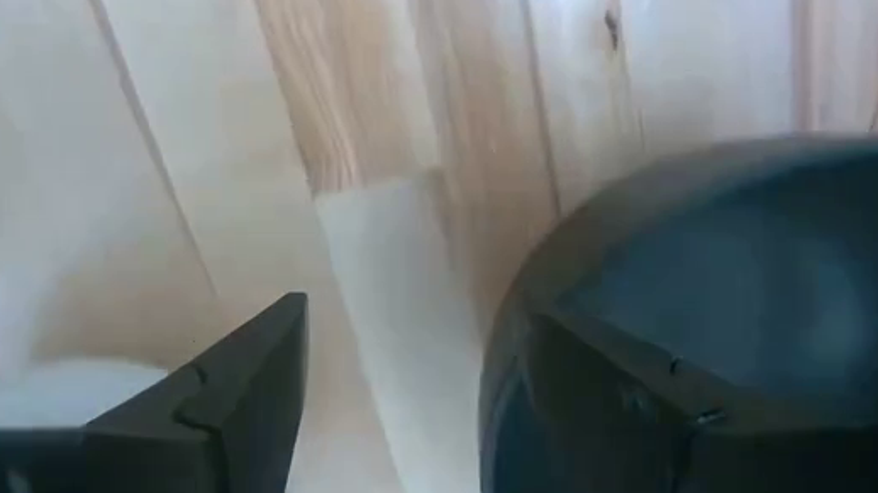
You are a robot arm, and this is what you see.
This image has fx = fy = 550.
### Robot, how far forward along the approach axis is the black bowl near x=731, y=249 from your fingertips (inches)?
Around 2.6 inches to go.

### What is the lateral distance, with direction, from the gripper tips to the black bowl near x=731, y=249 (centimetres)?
Close to 11.1 centimetres to the right.

